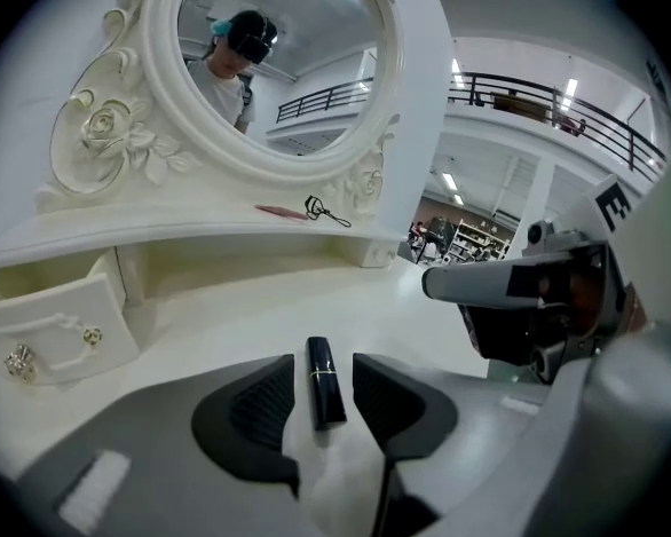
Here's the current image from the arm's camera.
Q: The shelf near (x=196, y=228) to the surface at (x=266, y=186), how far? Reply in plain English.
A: The distance is about 6.6 inches.
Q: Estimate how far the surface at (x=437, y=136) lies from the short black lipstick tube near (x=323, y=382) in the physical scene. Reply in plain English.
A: I get 43.0 inches.
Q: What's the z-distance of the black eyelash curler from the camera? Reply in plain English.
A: Estimated at 12.4 inches.
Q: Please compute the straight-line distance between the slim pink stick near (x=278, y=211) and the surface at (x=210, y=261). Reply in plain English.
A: Just about 5.3 inches.
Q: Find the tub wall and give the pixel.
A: This photo doesn't show any tub wall.
